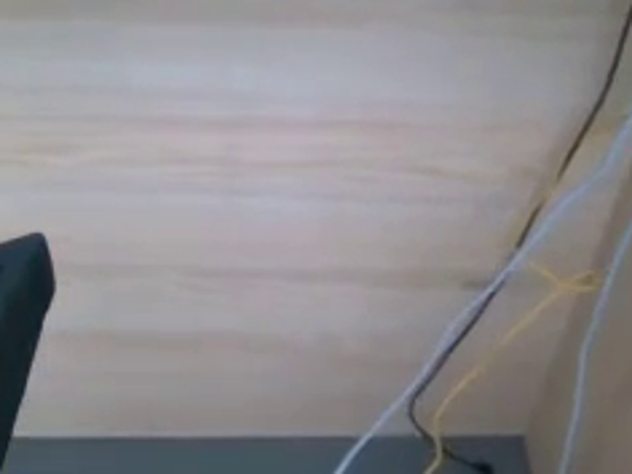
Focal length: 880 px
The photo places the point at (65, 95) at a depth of 83.0 cm.
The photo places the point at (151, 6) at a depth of 77.9 cm.
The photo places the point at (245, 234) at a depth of 94.8 cm.
